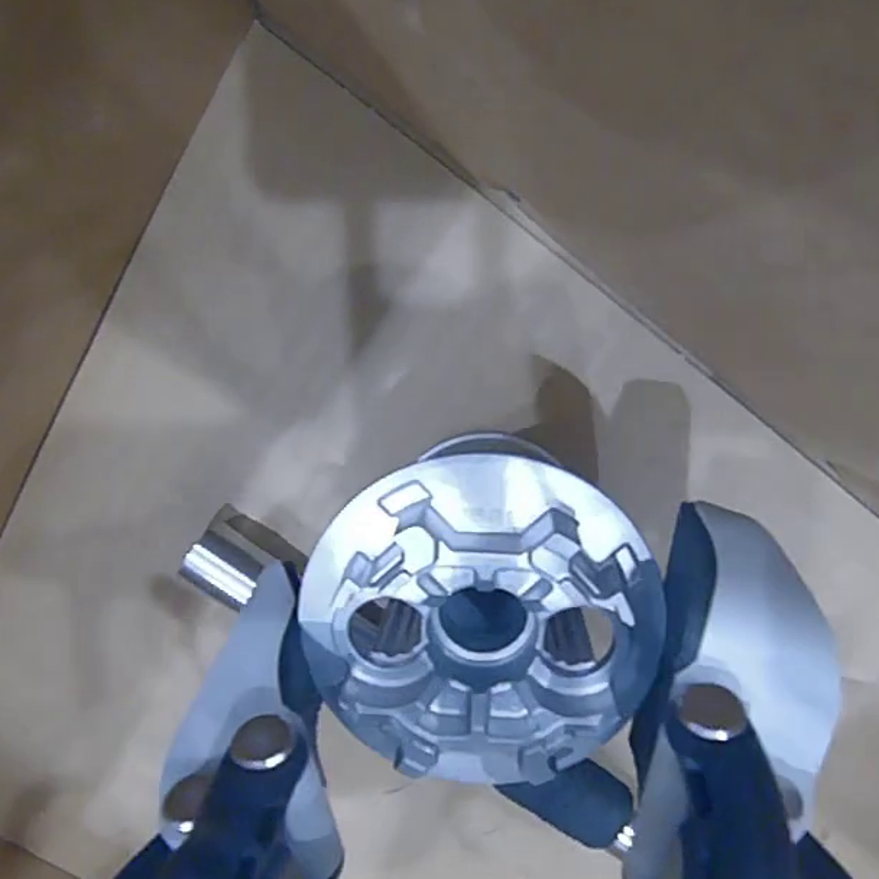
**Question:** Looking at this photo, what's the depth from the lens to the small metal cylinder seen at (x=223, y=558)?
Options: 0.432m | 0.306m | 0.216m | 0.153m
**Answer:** 0.153m

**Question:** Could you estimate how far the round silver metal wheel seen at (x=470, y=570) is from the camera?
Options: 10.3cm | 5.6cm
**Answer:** 10.3cm

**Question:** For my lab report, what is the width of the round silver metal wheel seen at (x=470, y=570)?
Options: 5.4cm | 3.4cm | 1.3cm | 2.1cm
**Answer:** 5.4cm

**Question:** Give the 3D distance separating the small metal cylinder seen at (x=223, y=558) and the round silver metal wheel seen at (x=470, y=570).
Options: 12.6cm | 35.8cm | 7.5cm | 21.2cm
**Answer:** 7.5cm

